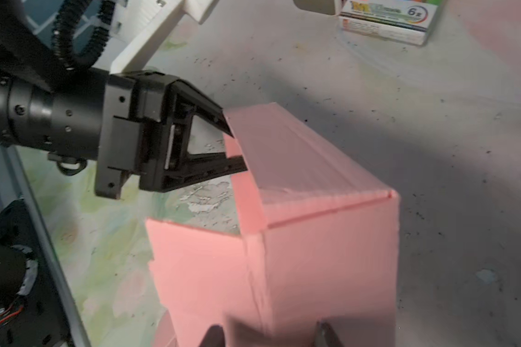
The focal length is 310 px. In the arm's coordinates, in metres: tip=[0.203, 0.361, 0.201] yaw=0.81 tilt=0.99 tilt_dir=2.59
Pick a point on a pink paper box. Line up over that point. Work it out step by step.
Pink paper box: at (307, 267)
Where the gripper would land: (260, 340)
Gap right in the picture ≈ 0.018 m
Gap up in the picture ≈ 0.016 m
Picture right, in the arm's axes = (cos(yaw), sin(yaw)) = (cos(0.81), sin(0.81)) = (0.689, 0.724)
Picture up, in the arm's axes = (-sin(yaw), cos(yaw)) = (-0.724, 0.689)
Move = gap right · picture right + gap up · picture up = 0.018 · (0.689, 0.724) + 0.016 · (-0.724, 0.689) = (0.001, 0.024) m
Target = tip + move = (0.203, 0.361) + (0.001, 0.024) = (0.204, 0.385) m
Distance to move = √(0.001² + 0.024²) = 0.024 m
Lined up before the move (within 0.02 m)? 0.024 ≥ 0.02, so no
